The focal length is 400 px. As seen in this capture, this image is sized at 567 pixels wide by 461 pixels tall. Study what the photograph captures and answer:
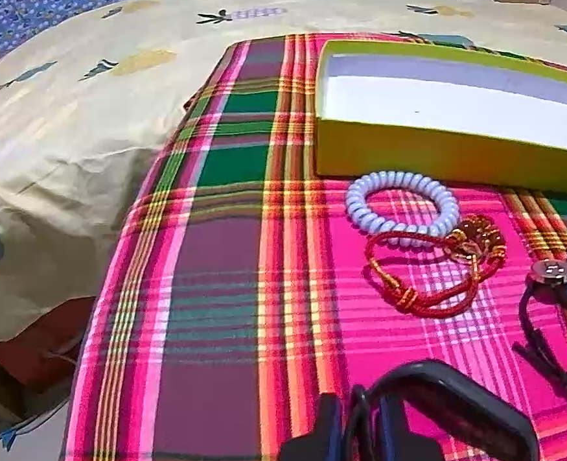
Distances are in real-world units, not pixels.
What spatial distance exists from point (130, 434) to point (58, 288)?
0.442 metres

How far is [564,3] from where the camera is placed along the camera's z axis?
3.521 ft

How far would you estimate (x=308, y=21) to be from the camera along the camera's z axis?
28.50 inches

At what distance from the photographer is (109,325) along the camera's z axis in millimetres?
151

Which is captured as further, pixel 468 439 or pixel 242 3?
pixel 242 3

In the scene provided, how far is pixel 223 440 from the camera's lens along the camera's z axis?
0.375 ft

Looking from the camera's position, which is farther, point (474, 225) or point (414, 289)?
point (474, 225)

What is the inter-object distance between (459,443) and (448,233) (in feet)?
0.303

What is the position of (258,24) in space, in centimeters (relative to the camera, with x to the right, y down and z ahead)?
(-6.6, -41.1, 72.2)

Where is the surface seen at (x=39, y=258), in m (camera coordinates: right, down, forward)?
(-0.309, 0.020, 0.432)

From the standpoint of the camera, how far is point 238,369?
13.3 cm

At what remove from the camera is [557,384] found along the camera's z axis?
0.114m

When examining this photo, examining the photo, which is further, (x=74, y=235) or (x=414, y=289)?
(x=74, y=235)

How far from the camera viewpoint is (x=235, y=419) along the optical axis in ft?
0.392

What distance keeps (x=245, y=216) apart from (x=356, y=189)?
53 millimetres

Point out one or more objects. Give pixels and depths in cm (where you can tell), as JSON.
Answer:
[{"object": "metal button", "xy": [555, 270], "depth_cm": 13.9}, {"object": "red cord bracelet", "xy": [428, 270]}, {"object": "black bangle", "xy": [500, 426]}, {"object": "lilac coil band", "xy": [402, 212]}]

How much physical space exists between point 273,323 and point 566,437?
117 mm

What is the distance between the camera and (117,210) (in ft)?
1.428
